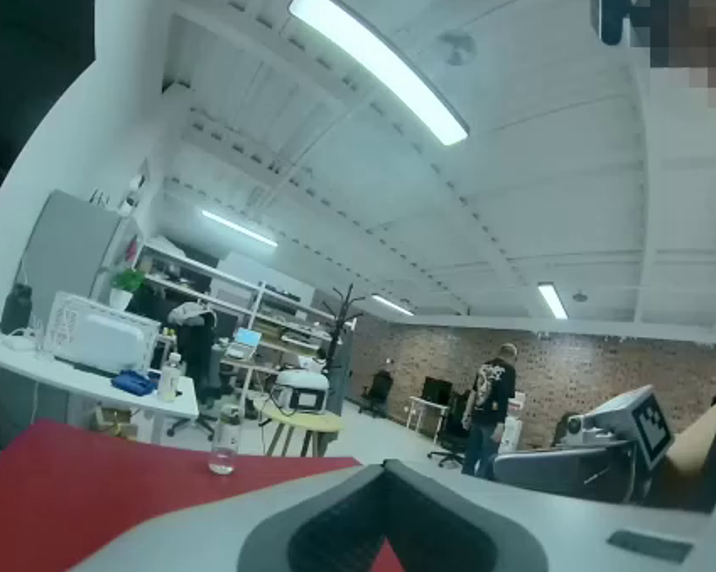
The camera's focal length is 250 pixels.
1. Work out how far the spot at column 466, row 286 is from the brick wall at column 585, row 375. I need it in m. Roughly is fine.
Straight line: 2.6 m.
2. Work out how far the spot at column 463, row 307 is from the spot at column 537, row 304. I need it in m. Roughly is fine.
Straight line: 1.6 m.
3. Work out how far the spot at column 250, row 343 is from the spot at column 468, row 324. I need it in m. Roughly is fine.
Straight line: 4.2 m.
4. Work out how far the spot at column 446, row 309 is from the spot at column 581, row 380. I need it in m. Roughly is fine.
Straight line: 3.2 m.
